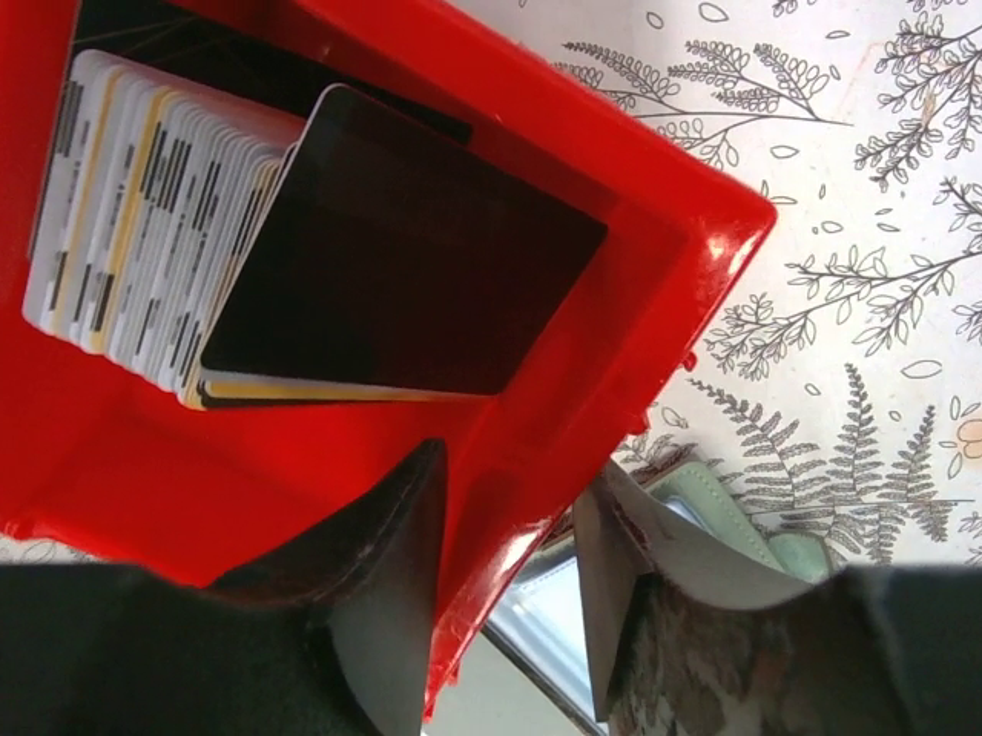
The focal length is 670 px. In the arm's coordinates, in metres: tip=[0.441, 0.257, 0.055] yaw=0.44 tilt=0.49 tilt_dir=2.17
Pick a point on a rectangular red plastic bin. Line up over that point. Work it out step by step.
Rectangular red plastic bin: pixel (34, 445)
Going straight down, the gripper lands at: (509, 457)
Gap right in the image ≈ -0.124 m
Gap up in the image ≈ -0.007 m
Image right, in the arm's axes = (cos(yaw), sin(yaw)) = (cos(0.44), sin(0.44)) = (0.905, 0.426)
Image up, in the arm's axes = (-sin(yaw), cos(yaw)) = (-0.426, 0.905)
Move = gap right × image right + gap up × image up = -0.124 × (0.905, 0.426) + (-0.007) × (-0.426, 0.905) = (-0.109, -0.059) m
Target = tip + move = (0.441, 0.257) + (-0.109, -0.059) = (0.332, 0.198) m
Length of the move = √((-0.109)² + (-0.059)²) = 0.124 m
Lined up to begin with (within 0.02 m)? 0.124 ≥ 0.02, so no
